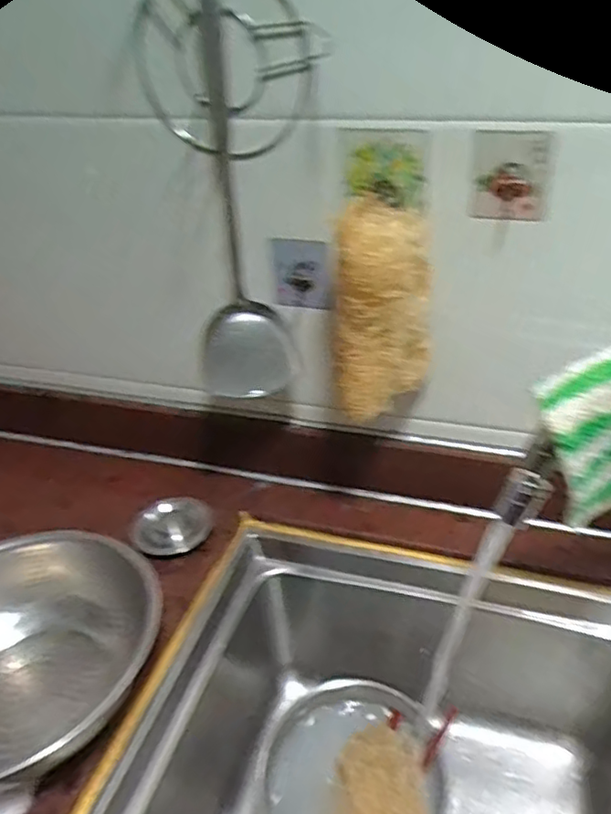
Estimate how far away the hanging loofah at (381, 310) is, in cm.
54.1
